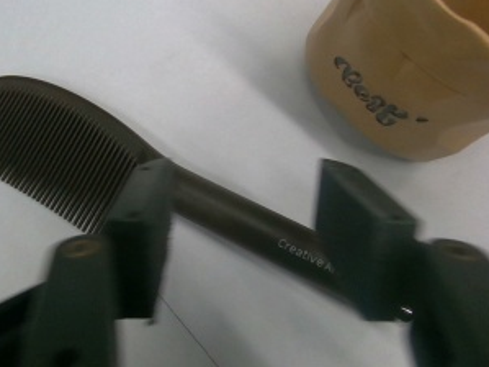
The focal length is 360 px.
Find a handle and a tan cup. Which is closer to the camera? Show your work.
Handle: at (280, 240), depth: about 13.6 cm
Tan cup: at (432, 46), depth: about 9.6 cm
Comparison: 9.6 < 13.6
Answer: tan cup
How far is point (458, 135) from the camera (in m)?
0.12
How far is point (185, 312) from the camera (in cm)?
14.7
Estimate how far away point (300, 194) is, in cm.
15.7
